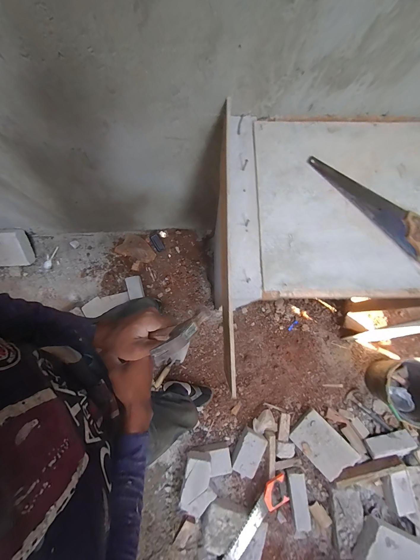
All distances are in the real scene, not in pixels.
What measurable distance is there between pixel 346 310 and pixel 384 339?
240 mm

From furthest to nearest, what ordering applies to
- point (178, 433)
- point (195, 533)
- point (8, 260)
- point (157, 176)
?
point (8, 260) → point (195, 533) → point (157, 176) → point (178, 433)

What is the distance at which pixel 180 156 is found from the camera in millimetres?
739

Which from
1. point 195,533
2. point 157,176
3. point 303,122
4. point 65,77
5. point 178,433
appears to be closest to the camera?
point 65,77

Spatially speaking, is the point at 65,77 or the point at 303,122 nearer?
the point at 65,77

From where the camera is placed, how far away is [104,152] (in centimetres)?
73.6

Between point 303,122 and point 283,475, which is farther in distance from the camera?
point 283,475

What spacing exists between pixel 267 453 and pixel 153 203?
54.16 inches

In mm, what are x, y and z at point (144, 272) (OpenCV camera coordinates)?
(-381, -46, 1365)

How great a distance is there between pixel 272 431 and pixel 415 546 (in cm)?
70.1

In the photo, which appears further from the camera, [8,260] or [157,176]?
[8,260]

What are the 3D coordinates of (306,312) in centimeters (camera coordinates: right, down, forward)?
(57.3, 19.5, 139.0)

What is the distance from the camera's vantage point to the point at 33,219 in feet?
3.873

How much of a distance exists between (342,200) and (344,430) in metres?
1.265

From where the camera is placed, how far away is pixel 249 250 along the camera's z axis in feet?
1.795

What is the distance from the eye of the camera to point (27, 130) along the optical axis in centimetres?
63.7

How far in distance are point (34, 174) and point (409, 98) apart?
3.700 feet

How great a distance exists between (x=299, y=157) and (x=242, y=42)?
254 mm

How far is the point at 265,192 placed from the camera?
563 mm

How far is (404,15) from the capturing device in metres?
0.409

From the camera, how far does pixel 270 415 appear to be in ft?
4.046

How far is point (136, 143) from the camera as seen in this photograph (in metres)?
0.701

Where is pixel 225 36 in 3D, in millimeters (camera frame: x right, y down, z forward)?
(28, -448, 431)
